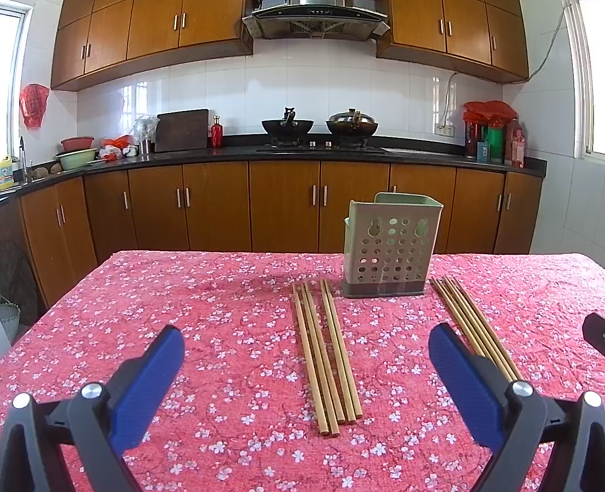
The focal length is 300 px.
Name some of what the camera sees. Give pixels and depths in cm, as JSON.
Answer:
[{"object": "floral tablecloth", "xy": [214, 317], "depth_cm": 35.7}, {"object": "perforated utensil holder", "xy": [389, 245], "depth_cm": 38.5}]

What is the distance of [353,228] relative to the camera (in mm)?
375

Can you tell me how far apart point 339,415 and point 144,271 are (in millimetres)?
411

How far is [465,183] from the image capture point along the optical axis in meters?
1.489

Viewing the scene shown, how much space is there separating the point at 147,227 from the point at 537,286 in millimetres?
1805

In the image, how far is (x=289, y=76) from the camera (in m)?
1.790

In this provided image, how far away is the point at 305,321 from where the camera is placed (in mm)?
358

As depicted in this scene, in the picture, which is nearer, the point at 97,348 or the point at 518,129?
the point at 97,348

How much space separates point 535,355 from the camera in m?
0.260

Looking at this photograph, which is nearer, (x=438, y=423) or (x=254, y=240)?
(x=438, y=423)

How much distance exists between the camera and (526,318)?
1.090 ft

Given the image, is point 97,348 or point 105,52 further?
point 105,52

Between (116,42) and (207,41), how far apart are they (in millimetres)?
709

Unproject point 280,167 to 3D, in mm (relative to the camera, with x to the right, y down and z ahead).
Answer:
(-115, -403, 1478)

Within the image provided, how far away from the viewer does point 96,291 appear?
390 millimetres

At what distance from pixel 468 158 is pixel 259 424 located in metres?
1.956

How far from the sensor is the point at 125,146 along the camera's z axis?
1.866 metres

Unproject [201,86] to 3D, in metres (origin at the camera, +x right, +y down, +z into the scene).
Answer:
(-0.730, -1.141, 1.811)
